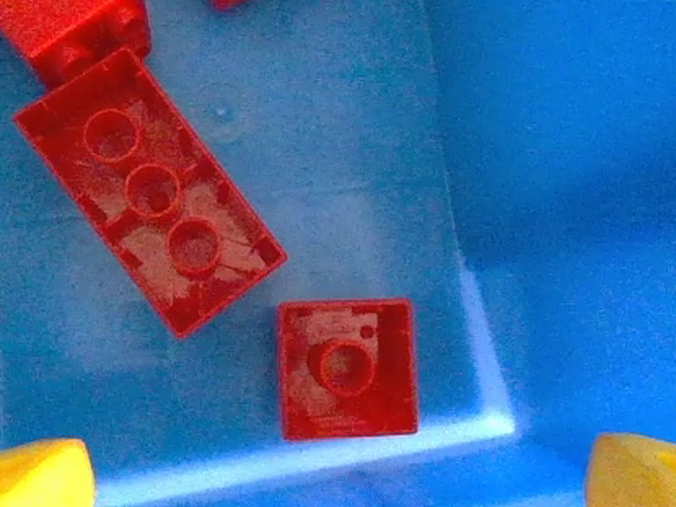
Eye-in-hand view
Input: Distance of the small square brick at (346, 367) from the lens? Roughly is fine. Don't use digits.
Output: Sixteen centimetres.
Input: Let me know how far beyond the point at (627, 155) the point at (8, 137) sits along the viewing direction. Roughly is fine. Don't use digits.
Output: Four centimetres.
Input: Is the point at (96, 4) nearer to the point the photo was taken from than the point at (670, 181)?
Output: No.
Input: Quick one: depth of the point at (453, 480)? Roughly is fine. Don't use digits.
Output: Fifteen centimetres.
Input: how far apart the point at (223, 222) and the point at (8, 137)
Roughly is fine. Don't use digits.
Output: Six centimetres.
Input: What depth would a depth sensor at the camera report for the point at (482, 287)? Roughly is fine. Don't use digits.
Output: Eighteen centimetres.
